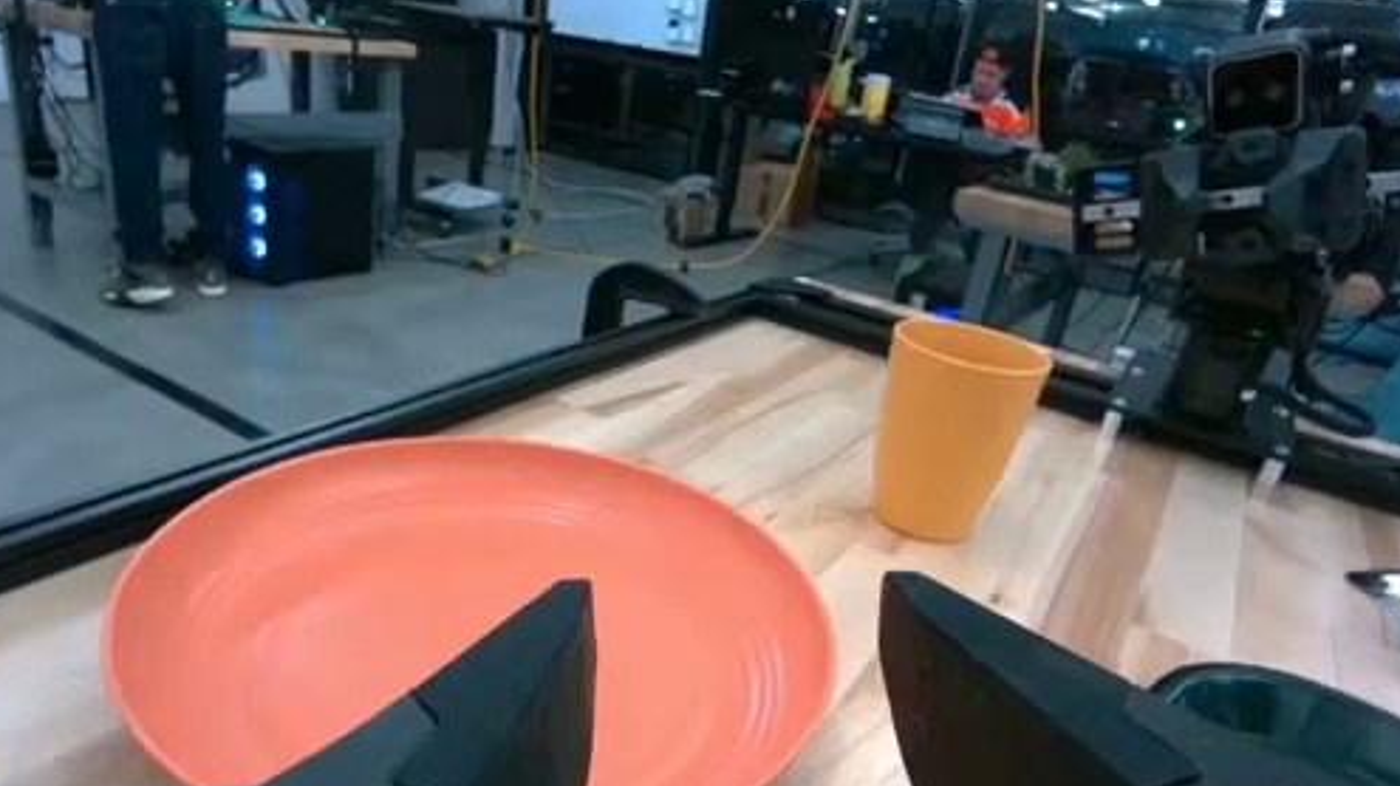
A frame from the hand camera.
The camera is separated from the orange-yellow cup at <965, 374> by 43.6 centimeters.
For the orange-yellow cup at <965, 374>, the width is 6.8 centimeters.
